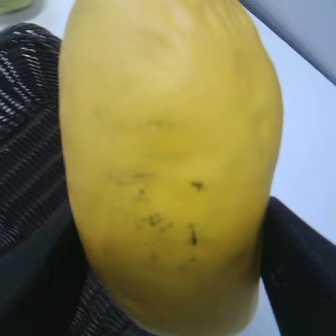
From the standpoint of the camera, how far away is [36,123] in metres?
0.37

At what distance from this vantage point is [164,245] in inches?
3.34

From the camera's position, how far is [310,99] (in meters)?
0.38

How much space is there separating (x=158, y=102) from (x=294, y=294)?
2.38 inches

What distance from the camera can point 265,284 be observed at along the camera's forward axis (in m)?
0.11

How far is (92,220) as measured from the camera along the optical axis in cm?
8.9

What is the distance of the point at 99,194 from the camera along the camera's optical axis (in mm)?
84

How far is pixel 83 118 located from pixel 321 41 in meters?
0.40

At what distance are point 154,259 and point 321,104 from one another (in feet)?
1.16

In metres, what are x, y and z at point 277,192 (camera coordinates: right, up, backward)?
(0.116, -0.026, -0.359)

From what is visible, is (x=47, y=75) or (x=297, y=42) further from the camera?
(x=297, y=42)

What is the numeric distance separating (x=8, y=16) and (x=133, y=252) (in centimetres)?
42.4

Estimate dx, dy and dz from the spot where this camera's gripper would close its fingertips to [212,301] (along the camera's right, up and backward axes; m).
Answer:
(0.010, -0.017, 0.022)

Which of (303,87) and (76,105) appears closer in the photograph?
(76,105)

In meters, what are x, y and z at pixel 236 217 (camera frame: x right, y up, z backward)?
(0.017, -0.012, -0.086)

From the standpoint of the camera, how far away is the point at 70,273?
0.10 metres

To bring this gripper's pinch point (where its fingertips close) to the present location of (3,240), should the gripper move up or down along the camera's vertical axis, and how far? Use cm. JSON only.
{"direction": "down", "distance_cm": 4.5}

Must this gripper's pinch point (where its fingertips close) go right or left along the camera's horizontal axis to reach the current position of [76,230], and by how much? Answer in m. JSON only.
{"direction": "left", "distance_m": 0.029}

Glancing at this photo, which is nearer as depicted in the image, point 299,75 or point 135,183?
point 135,183

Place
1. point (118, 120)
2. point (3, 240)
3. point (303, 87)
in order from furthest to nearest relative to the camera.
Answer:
1. point (303, 87)
2. point (3, 240)
3. point (118, 120)

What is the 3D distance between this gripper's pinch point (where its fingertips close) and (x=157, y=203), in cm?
4.3

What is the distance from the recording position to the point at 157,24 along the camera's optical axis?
0.239 ft

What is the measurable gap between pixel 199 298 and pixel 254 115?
0.05 meters

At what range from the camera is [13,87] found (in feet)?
1.11

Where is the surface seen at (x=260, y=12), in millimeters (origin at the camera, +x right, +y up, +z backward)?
(116, 195, -422)

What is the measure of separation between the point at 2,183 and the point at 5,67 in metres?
0.12

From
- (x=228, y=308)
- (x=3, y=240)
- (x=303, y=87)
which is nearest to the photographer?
(x=228, y=308)
